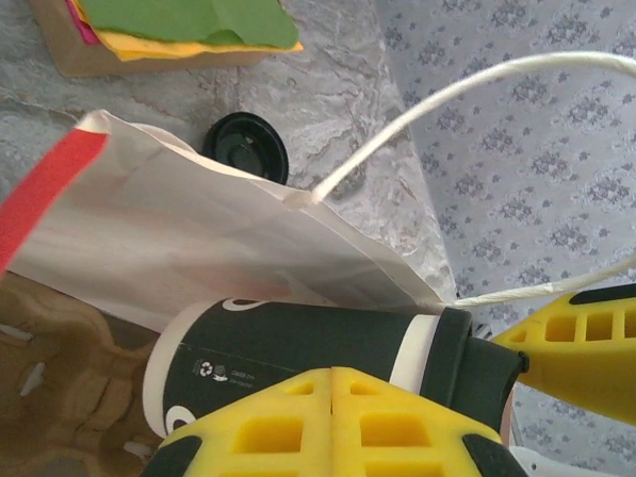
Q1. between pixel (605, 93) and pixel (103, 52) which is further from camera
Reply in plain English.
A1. Pixel (605, 93), by depth.

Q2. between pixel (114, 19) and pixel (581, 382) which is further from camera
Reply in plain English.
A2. Pixel (114, 19), by depth.

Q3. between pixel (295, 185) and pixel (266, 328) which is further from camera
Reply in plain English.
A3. Pixel (295, 185), by depth.

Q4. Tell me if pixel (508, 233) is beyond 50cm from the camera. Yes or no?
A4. yes

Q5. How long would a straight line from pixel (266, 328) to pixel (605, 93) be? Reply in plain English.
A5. Roughly 61.1cm.

